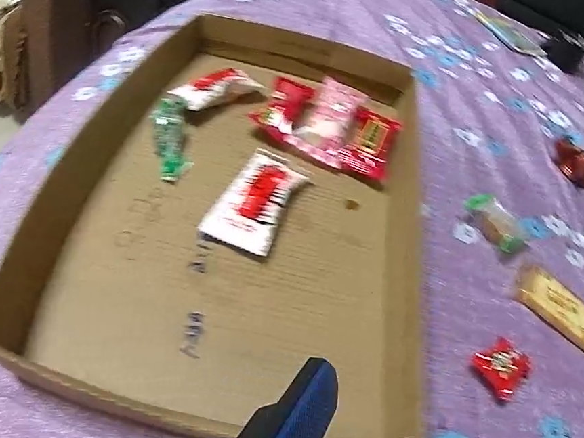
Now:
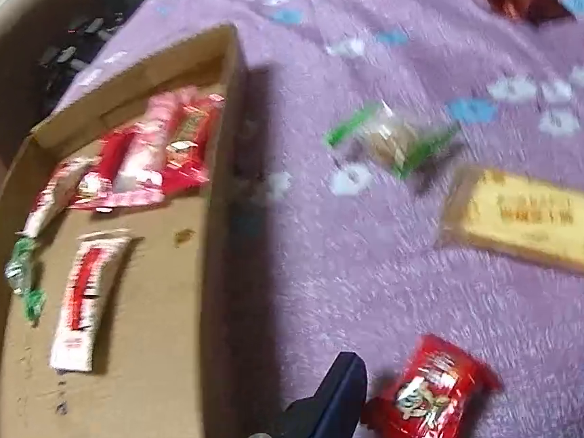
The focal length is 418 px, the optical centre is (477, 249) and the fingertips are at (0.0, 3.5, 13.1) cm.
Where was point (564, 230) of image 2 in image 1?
[572, 316]
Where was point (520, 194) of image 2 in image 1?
[557, 290]
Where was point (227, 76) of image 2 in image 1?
[407, 113]
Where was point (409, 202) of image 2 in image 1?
[495, 264]
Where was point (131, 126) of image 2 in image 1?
[310, 88]
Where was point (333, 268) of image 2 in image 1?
[452, 279]
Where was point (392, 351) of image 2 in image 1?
[479, 336]
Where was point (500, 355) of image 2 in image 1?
[530, 361]
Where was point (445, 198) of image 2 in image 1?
[517, 272]
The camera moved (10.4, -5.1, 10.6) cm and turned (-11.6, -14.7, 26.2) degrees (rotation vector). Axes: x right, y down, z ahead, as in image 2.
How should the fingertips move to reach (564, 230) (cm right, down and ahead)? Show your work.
Match in image 1: (572, 316)
Lens distortion: small
With the camera's turn undone = (572, 316) rotated by (11.6, 14.7, -26.2) degrees = (694, 156)
Disparity in x = 694 - 564 = 130 px
Pixels from centre = 694 - 477 = 217 px
Depth = (focal length · move right - pixels from centre · move ahead) / disparity = (418 · 10.4 - 217 · 10.6) / 130 = (4347.2 - 2300.2) / 130 = 2047 / 130 = 15.7 cm
Right of the camera = (x - centre x) · depth / focal length = (564 - 477) · 15.7 / 418 = 3.3 cm
Down from the camera = (y - centre y) · depth / focal length = (230 - 249) · 15.7 / 418 = -0.7 cm
Offset = (right, down, depth) - fingertips = (3.3, -0.7, 15.7) - (0.0, 3.5, 13.1) = (3.3, -4.2, 2.6) cm
Would closing now pinch that exact spot? no
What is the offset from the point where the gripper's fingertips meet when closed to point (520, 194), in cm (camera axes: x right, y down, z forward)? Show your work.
Match in image 1: (557, 290)
Lens distortion: small
With the camera's turn undone = (557, 290) rotated by (11.6, 14.7, -26.2) degrees = (666, 138)
Disparity in x = 666 - 520 = 146 px
Pixels from centre = 666 - 477 = 189 px
Depth = (focal length · move right - pixels from centre · move ahead) / disparity = (418 · 10.4 - 189 · 10.6) / 146 = (4347.2 - 2003.4) / 146 = 2343.8 / 146 = 16.1 cm
Right of the camera = (x - centre x) · depth / focal length = (520 - 477) · 16.1 / 418 = 1.7 cm
Down from the camera = (y - centre y) · depth / focal length = (194 - 249) · 16.1 / 418 = -2.1 cm
Offset = (right, down, depth) - fingertips = (1.7, -2.1, 16.1) - (0.0, 3.5, 13.1) = (1.7, -5.6, 3.0) cm
Would closing now pinch that exact spot? no
